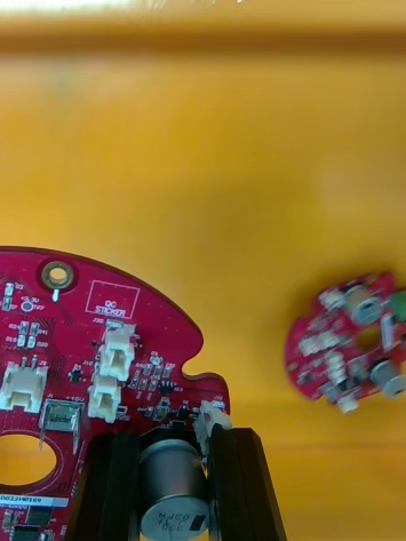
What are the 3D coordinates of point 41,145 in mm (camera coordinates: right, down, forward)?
(-81, -62, 216)

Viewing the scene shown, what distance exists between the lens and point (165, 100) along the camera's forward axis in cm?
21.0

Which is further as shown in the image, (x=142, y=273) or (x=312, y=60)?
(x=142, y=273)

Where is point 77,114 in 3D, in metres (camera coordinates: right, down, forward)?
(-0.061, -0.076, 0.210)

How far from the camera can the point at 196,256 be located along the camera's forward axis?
25.2 centimetres

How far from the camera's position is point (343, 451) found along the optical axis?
33.2 cm

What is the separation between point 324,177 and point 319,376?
122 mm

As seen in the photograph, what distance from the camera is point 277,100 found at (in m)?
0.214

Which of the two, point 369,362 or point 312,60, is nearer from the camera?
point 312,60

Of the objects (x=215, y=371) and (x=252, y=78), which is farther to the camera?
(x=215, y=371)

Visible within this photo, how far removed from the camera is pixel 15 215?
233 mm

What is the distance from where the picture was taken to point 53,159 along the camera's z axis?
0.220 m

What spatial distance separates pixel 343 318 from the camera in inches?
10.32

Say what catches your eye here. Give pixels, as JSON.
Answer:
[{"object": "round red circuit board", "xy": [28, 358]}]

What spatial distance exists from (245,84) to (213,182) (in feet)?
0.167

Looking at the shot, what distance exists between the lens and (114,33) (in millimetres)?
194

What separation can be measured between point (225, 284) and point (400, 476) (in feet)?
0.610

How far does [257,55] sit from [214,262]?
11.0 cm
